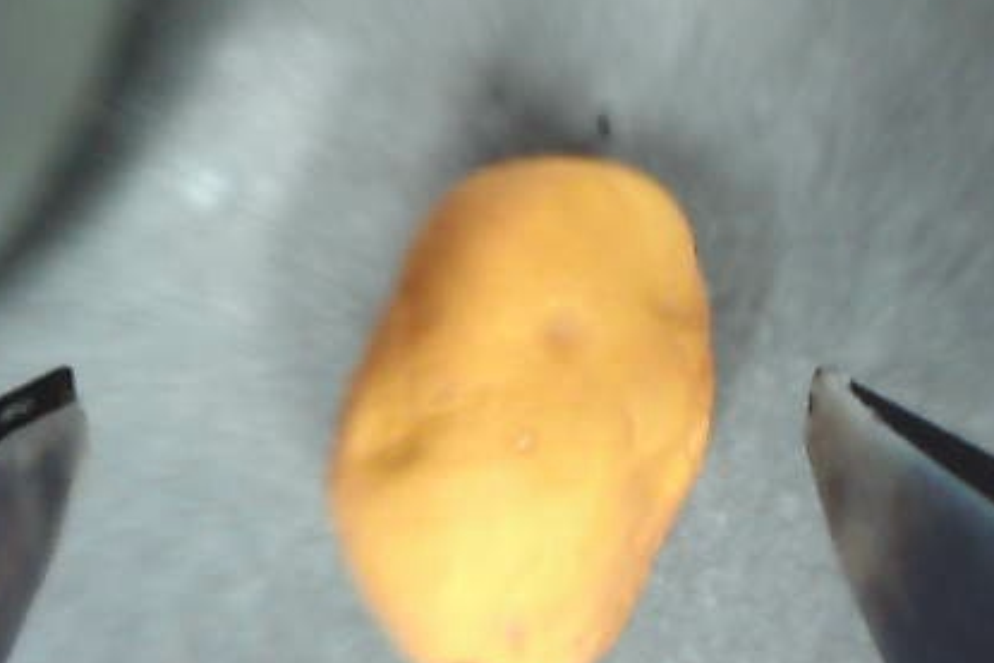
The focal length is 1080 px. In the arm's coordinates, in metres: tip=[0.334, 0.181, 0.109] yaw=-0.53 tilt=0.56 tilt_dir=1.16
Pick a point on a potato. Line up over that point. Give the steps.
Potato: pixel (528, 405)
Where the gripper would land: (465, 396)
Error right in the picture ≈ 0.011 m
Error up in the picture ≈ -0.001 m
Picture right, in the arm's axes = (cos(yaw), sin(yaw)) = (cos(-0.53), sin(-0.53)) = (0.863, -0.506)
Picture up, in the arm's axes = (-sin(yaw), cos(yaw)) = (0.506, 0.863)
Move = error right × picture right + error up × picture up = 0.011 × (0.863, -0.506) + (-0.001) × (0.506, 0.863) = (0.009, -0.006) m
New position = tip + move = (0.334, 0.181) + (0.009, -0.006) = (0.343, 0.175) m
Length of the move = √(0.009² + (-0.006)²) = 0.011 m
Lined up already (within 0.02 m)? 0.011 < 0.02, so yes
